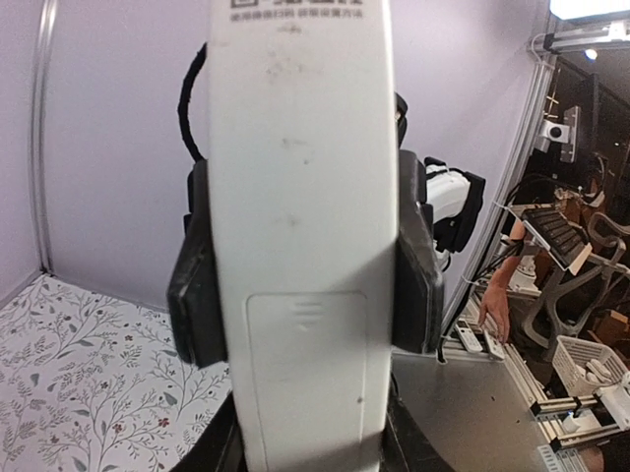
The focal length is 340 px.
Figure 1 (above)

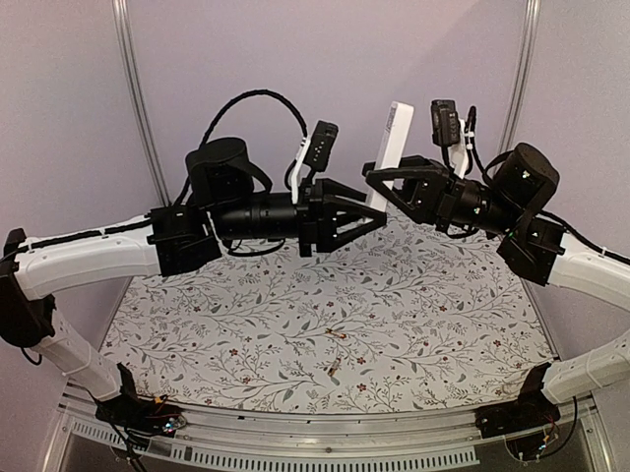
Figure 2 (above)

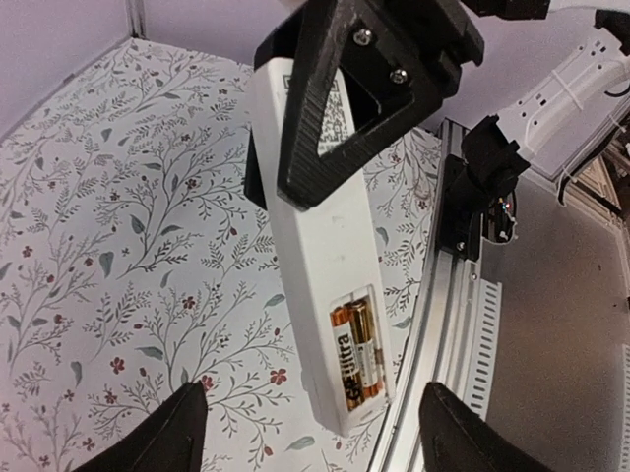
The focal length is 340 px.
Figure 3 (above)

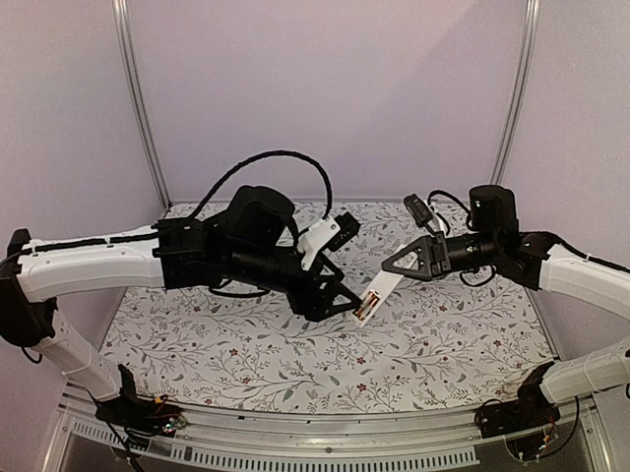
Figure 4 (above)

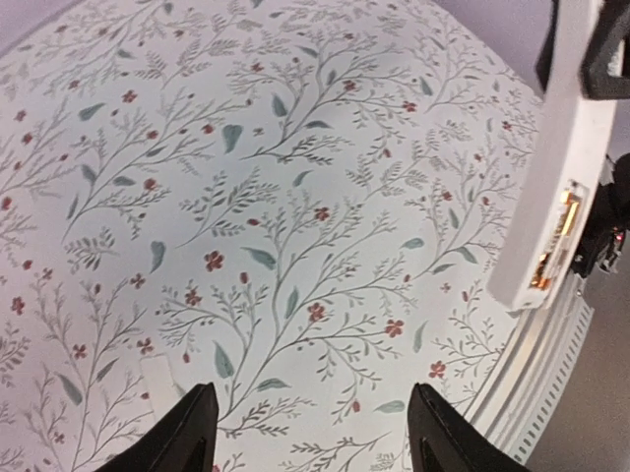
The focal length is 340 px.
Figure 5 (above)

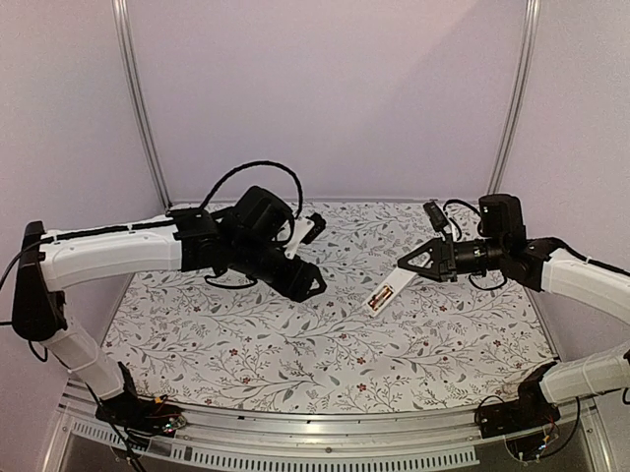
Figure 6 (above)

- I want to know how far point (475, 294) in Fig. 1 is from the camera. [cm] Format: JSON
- {"result_cm": 106.9}
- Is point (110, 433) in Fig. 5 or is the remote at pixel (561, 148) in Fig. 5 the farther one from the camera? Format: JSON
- {"result": "point (110, 433) in Fig. 5"}
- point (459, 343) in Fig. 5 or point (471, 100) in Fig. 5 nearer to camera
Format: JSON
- {"result": "point (459, 343) in Fig. 5"}
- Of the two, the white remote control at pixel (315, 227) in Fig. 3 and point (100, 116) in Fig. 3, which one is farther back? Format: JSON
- {"result": "point (100, 116) in Fig. 3"}
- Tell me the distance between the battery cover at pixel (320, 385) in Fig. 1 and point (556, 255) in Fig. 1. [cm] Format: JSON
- {"result_cm": 65.4}
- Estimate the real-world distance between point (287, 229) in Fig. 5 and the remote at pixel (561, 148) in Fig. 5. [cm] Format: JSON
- {"result_cm": 22.6}
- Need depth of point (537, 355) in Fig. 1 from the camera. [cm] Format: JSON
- {"result_cm": 142.7}
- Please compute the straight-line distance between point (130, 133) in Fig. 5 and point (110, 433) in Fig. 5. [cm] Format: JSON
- {"result_cm": 27.6}
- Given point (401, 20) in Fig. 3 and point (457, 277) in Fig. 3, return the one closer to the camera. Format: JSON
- {"result": "point (401, 20) in Fig. 3"}
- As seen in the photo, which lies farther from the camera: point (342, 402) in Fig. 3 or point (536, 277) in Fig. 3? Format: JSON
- {"result": "point (536, 277) in Fig. 3"}
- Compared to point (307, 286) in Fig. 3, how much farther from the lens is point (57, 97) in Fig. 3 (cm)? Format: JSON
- {"result_cm": 35.7}
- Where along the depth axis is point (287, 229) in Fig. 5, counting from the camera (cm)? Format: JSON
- {"result_cm": 29.4}
